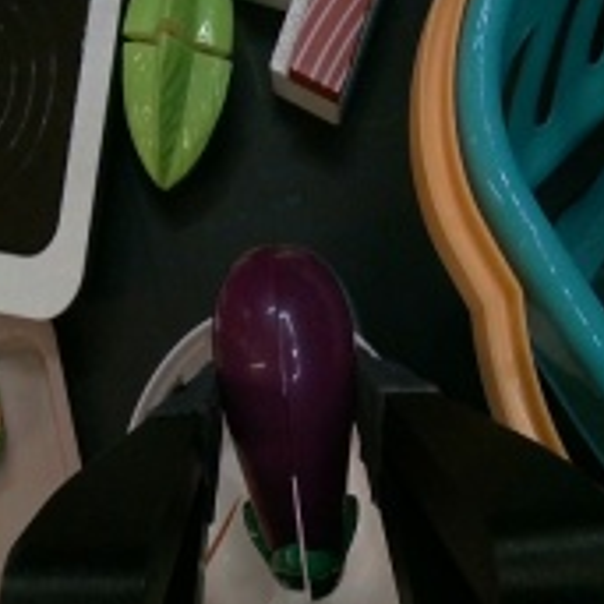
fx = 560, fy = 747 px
1. the depth at the point at (245, 19)? Use a full sentence.
The image puts the point at (245, 19) at a depth of 27.4 cm.
2. Tell me the distance from the viewpoint to the point at (203, 86). Use a full sentence.
The image puts the point at (203, 86) at a depth of 24.6 cm.
3. Estimate the camera's range to the point at (150, 210). Use a full sentence.
The point at (150, 210) has a depth from the camera of 26.3 cm.
4. Give the depth of the point at (188, 199) relative to the camera. Use a full sentence.
In camera coordinates, the point at (188, 199) has a depth of 26.3 cm.
